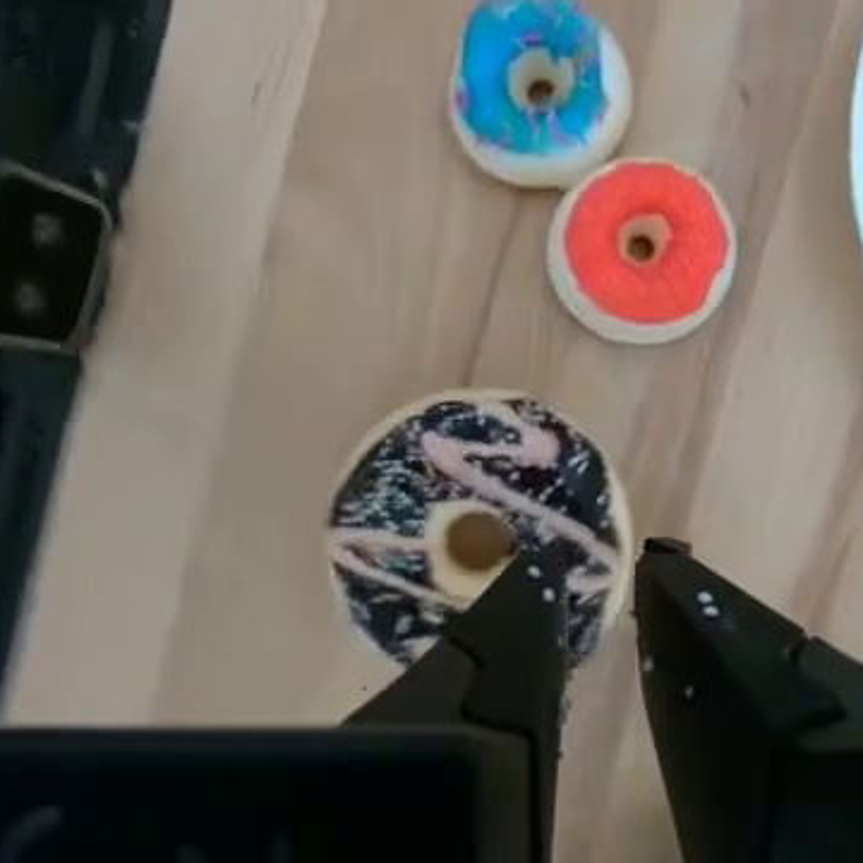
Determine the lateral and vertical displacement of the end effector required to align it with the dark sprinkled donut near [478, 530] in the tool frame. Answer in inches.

0.9 inches left, 1.4 inches down

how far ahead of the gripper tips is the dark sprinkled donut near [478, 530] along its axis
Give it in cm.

7.9 centimeters

